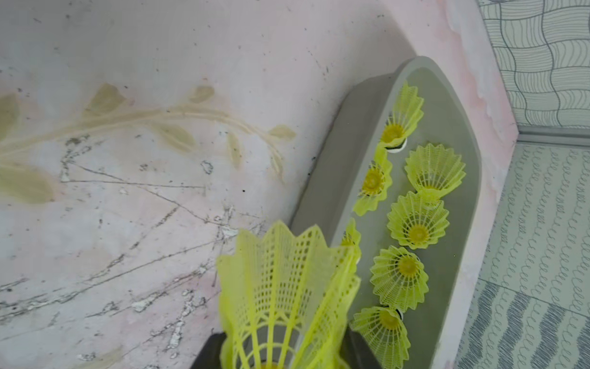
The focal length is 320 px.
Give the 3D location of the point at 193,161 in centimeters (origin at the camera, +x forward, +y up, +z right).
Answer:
(20.8, 1.4, -6.6)

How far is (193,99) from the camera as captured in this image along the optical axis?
0.20 m

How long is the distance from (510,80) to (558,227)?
0.31 m

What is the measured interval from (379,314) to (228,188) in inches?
9.29

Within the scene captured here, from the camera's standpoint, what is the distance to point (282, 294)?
111 millimetres

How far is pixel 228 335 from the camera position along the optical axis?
0.09m

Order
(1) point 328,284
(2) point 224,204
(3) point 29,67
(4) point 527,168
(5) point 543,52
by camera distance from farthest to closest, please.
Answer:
(4) point 527,168 → (5) point 543,52 → (2) point 224,204 → (3) point 29,67 → (1) point 328,284

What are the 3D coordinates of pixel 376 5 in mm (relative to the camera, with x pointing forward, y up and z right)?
(312, 164, 79)

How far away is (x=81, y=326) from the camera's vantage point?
179 mm

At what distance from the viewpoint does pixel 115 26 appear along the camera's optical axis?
16.5 centimetres

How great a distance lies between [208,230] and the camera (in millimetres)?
225

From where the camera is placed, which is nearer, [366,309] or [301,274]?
[301,274]

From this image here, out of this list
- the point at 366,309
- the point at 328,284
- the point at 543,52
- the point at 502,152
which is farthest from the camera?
the point at 502,152

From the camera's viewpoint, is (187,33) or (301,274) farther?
(187,33)

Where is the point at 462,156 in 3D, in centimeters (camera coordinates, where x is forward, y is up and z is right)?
(39.6, 3.3, 20.0)

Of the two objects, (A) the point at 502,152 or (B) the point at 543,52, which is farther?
(A) the point at 502,152

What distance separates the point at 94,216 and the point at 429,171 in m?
0.35

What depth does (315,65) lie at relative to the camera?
268 mm

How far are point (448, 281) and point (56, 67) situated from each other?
0.42 m

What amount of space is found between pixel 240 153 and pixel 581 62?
0.64 m

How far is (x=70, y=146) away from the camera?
0.526 feet

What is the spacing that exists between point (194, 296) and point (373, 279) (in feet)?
0.73

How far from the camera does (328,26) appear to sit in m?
0.27
